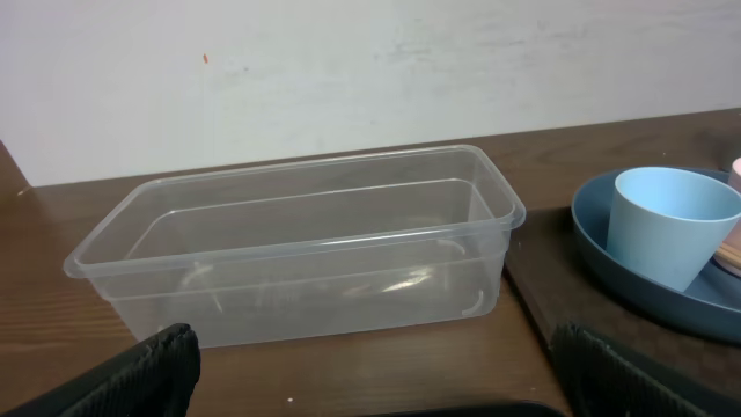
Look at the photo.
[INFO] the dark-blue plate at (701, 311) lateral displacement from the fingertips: right by 8.2 inches
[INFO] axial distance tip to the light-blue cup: 5.6 inches
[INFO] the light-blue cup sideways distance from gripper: right by 8.1 inches
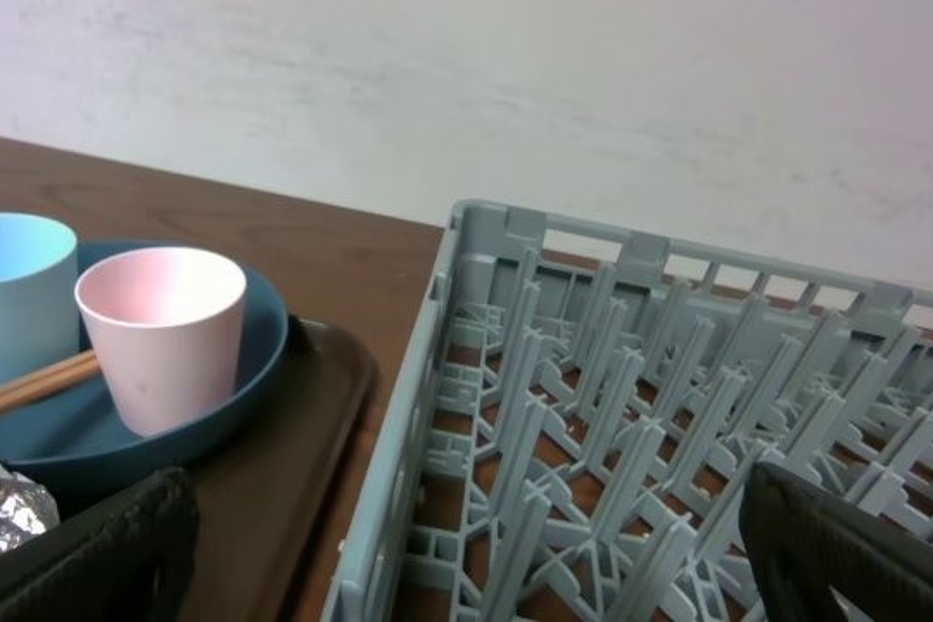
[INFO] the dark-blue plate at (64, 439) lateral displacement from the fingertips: left by 7.9 inches
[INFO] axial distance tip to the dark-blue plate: 6.2 inches
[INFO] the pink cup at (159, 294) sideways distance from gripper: left by 6.4 inches
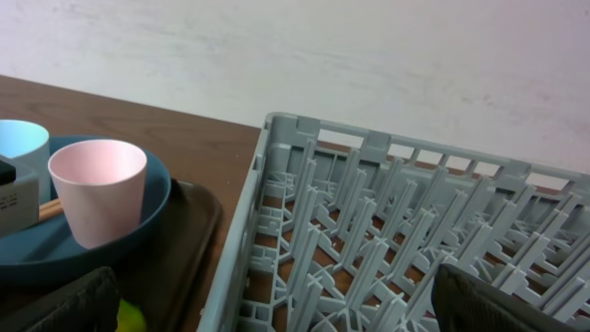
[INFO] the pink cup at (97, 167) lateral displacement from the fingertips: left by 6.4 inches
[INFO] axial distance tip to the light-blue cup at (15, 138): 8.4 inches
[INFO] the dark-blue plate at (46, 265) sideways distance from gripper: left by 6.1 inches
